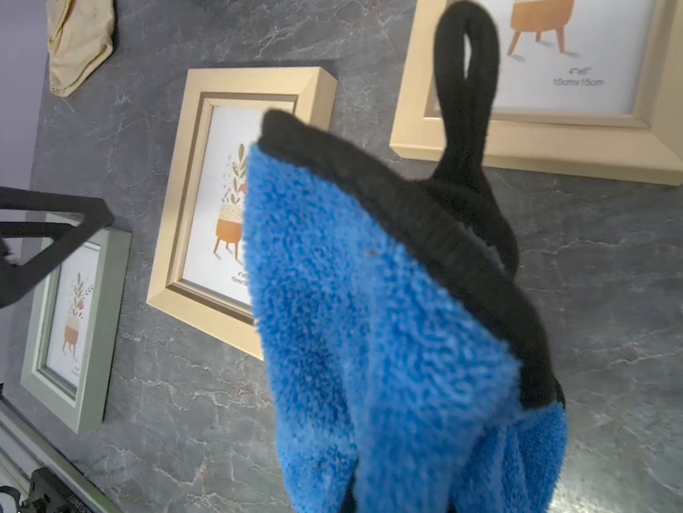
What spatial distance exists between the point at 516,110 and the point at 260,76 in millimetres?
186

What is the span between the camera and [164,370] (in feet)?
1.107

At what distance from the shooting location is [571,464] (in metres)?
0.153

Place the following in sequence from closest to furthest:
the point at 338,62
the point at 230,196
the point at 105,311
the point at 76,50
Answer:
the point at 338,62, the point at 230,196, the point at 105,311, the point at 76,50

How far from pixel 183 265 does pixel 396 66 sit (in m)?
0.231

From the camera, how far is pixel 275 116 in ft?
0.229

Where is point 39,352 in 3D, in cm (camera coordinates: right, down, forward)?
(-34.5, 10.5, 44.4)

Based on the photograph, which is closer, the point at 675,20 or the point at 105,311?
the point at 675,20

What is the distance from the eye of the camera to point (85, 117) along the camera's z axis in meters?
0.450

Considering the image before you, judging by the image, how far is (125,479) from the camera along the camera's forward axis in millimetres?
363

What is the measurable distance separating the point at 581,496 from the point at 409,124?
0.203m

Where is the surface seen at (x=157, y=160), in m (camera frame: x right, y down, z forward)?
(-0.178, -0.088, 0.364)

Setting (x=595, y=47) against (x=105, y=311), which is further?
(x=105, y=311)

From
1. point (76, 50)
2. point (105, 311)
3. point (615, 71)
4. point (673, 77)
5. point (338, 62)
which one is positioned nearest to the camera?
point (673, 77)

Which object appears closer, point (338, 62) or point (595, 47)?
point (595, 47)

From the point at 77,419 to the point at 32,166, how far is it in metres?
0.341

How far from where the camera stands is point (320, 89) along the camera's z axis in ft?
0.784

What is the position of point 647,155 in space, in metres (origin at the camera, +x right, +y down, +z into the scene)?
(0.134, -0.041, 0.131)

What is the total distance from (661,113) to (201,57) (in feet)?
1.157

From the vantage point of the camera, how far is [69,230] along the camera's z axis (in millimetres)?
264

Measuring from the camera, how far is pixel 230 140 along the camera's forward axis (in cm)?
29.1

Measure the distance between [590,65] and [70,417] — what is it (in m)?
0.519

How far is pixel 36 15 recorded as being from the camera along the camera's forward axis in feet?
1.707
